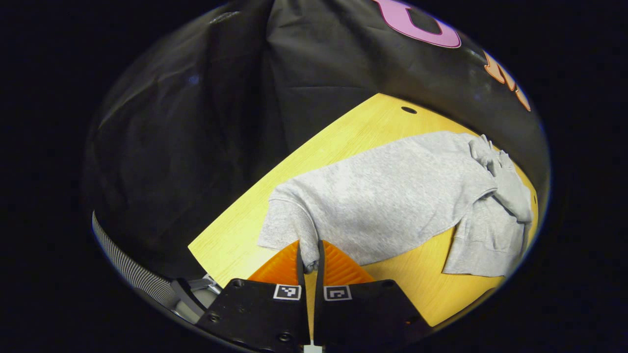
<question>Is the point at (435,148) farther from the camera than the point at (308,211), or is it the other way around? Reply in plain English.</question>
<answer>The point at (435,148), I'd say.</answer>
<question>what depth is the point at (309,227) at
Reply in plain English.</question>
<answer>Estimated at 144 millimetres.</answer>
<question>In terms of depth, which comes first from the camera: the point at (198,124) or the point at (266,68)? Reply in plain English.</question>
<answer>It's the point at (198,124).</answer>
